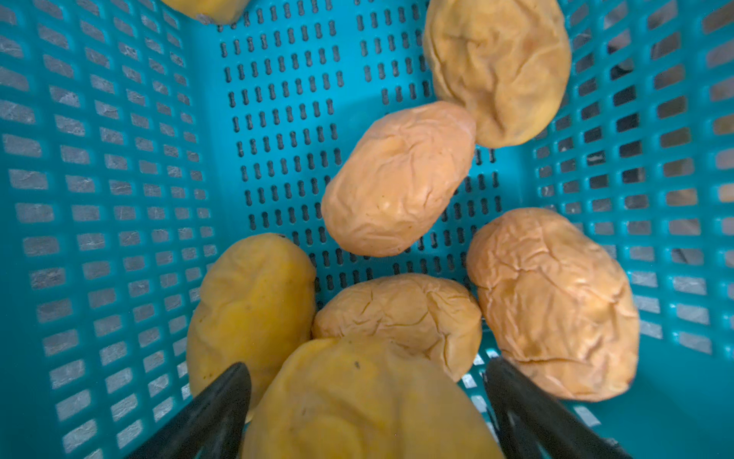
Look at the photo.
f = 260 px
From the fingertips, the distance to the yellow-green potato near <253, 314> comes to 54 mm.
